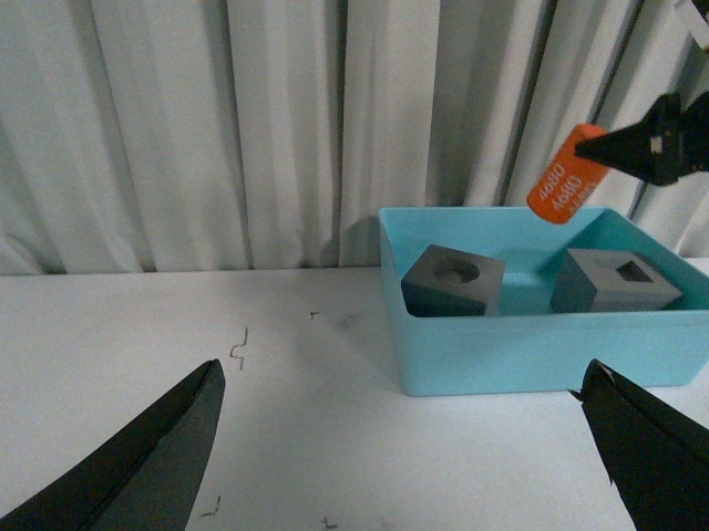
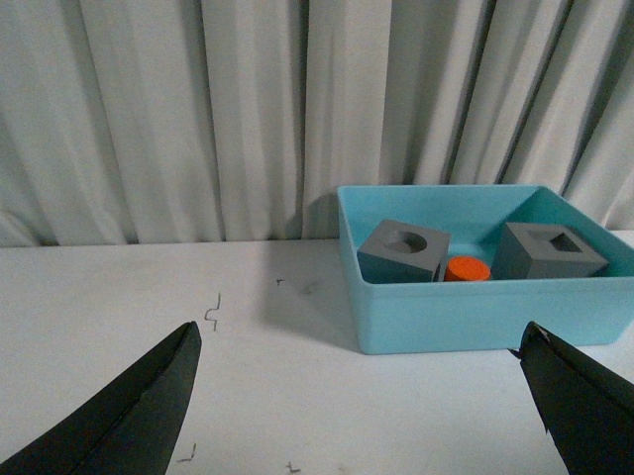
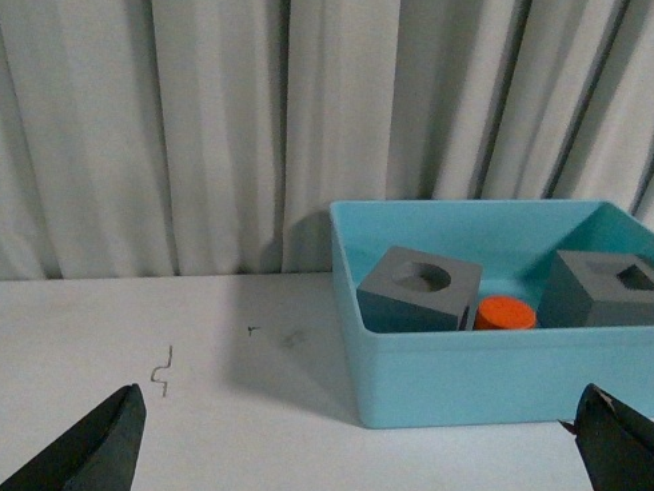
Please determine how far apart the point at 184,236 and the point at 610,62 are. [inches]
18.9in.
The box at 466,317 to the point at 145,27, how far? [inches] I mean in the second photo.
18.7in.
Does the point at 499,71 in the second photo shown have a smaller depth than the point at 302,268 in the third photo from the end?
Yes.
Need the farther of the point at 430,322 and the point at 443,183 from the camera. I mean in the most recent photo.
The point at 443,183.
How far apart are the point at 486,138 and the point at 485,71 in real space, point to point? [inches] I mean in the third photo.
3.1in.
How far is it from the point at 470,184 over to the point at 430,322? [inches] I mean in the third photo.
9.0in.
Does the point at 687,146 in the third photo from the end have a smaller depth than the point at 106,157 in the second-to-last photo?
Yes.
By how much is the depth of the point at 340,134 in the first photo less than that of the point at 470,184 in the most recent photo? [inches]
3.2in.
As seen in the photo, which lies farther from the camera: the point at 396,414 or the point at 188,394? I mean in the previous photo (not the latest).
The point at 396,414.
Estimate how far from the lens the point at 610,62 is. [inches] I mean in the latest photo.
21.9in.
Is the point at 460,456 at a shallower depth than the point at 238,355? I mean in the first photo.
Yes.
